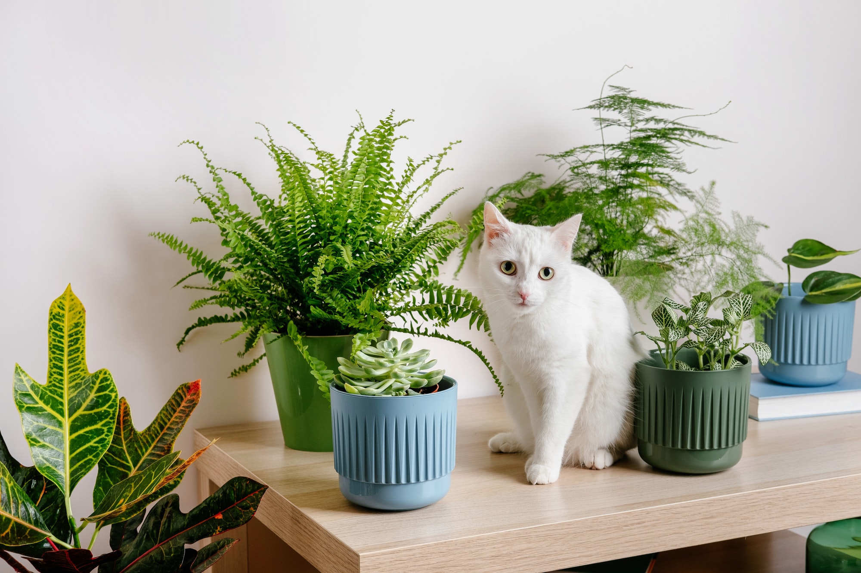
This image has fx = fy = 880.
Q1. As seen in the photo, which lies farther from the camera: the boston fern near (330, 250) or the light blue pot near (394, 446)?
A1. The boston fern.

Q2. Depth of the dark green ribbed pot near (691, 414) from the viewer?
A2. 40.2 in.

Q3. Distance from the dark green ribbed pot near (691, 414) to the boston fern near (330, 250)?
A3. 18.2 in.

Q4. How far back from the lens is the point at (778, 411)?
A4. 50.5 in.

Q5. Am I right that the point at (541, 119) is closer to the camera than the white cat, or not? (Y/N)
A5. N.

